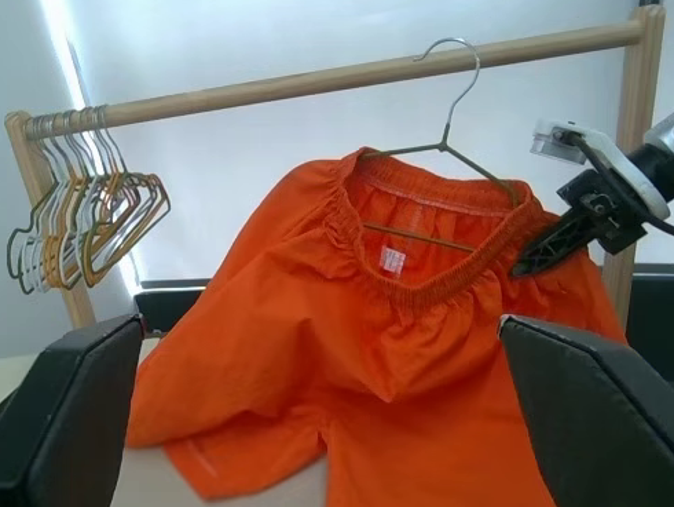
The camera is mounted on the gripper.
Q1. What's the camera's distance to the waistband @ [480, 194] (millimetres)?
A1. Approximately 480 mm.

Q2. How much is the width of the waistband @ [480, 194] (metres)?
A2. Around 0.148 m across.

